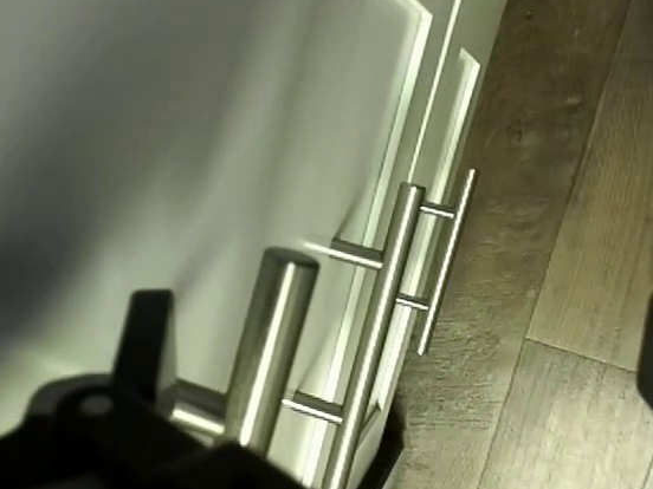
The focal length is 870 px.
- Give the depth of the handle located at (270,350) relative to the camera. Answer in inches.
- 7.0 in, roughly.
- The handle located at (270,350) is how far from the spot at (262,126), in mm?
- I get 86 mm.
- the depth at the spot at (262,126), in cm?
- It's 24.4 cm away.
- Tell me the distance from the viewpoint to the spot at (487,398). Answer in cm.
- The depth is 97.9 cm.
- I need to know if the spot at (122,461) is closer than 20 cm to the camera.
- Yes.
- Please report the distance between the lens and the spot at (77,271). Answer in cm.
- That's 15.5 cm.
